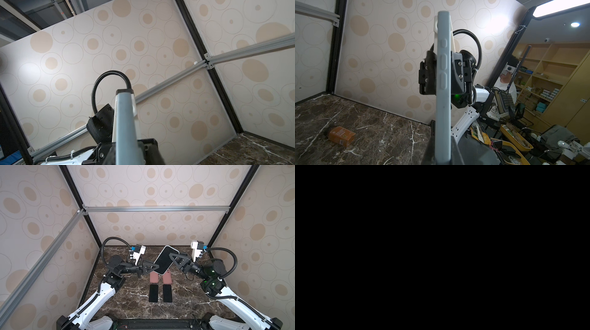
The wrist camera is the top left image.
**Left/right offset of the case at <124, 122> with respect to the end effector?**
5 millimeters left

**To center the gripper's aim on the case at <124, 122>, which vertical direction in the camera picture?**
up

